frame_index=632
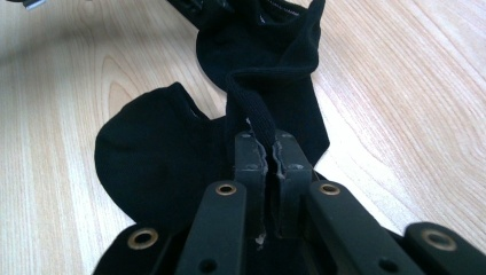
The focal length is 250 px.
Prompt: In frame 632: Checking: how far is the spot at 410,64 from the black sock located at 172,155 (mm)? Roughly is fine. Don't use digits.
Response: One hundred fifty-seven millimetres.

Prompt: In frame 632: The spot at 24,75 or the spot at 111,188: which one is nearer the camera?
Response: The spot at 111,188.

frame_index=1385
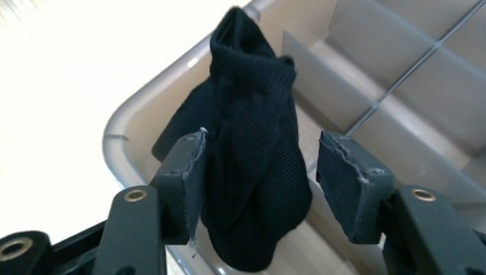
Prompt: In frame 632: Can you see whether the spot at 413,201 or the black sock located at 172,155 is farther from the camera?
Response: The black sock located at 172,155.

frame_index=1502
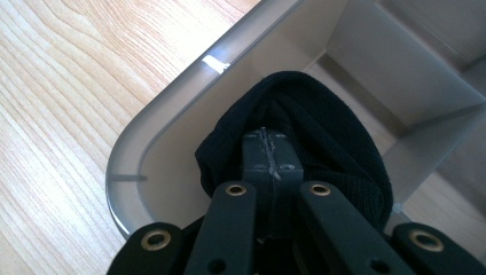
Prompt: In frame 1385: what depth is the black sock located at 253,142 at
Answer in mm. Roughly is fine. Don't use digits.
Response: Eighty-seven millimetres.

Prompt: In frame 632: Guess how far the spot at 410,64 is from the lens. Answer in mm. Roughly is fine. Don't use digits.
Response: One hundred fifty-three millimetres.

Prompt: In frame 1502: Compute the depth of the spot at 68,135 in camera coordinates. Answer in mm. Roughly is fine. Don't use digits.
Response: One hundred fifty-three millimetres.

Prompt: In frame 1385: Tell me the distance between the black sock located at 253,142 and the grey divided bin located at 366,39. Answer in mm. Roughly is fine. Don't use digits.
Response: One hundred fifty-seven millimetres.

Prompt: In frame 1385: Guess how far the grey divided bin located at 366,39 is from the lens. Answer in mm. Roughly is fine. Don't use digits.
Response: One hundred eighty-nine millimetres.

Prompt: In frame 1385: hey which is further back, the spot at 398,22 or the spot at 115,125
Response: The spot at 398,22.

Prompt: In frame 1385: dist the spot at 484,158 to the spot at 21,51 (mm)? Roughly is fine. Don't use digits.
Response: Three hundred ninety-two millimetres.

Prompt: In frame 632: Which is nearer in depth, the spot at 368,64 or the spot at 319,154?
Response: The spot at 319,154.

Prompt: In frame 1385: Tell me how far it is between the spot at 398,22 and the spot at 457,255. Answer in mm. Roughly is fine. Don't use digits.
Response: One hundred sixty-two millimetres.

